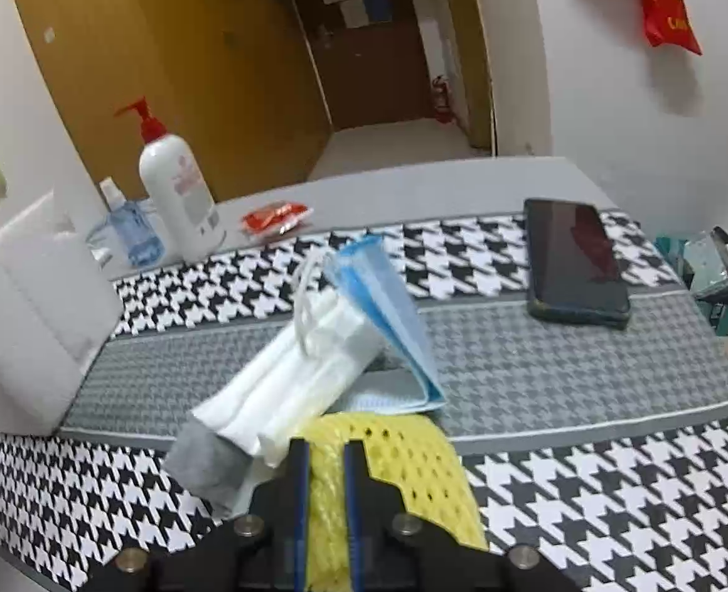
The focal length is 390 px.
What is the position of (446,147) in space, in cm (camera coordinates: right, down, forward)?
(64.4, -115.2, 276.7)

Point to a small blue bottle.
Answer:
[130,225]

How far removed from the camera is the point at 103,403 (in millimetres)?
262

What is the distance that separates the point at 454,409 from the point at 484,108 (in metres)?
2.724

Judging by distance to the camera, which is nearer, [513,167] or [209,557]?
[209,557]

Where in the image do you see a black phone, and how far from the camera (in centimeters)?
[572, 263], 26.6 centimeters

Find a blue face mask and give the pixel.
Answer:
(381, 313)

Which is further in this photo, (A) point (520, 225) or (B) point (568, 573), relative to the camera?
(A) point (520, 225)

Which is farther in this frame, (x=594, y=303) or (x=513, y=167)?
(x=513, y=167)

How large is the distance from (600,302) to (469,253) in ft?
0.394

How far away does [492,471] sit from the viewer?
17.1cm

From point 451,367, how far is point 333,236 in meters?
0.201

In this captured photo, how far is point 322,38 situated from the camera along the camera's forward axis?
3.090m

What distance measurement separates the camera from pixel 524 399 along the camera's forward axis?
0.201m

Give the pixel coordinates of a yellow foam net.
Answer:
(400, 458)

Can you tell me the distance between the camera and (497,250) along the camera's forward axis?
1.038 feet

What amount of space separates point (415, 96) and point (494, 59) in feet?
6.873

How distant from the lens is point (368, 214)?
0.406 metres

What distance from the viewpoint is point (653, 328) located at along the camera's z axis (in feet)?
0.711

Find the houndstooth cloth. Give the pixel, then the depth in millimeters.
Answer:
(606, 489), 147 millimeters

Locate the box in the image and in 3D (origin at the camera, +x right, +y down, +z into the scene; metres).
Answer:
[29, 331], at (-0.279, 0.018, 0.232)

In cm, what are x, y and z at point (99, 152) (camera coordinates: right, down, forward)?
(-113.0, -68.9, 132.4)

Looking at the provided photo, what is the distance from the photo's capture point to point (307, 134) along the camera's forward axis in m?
2.841
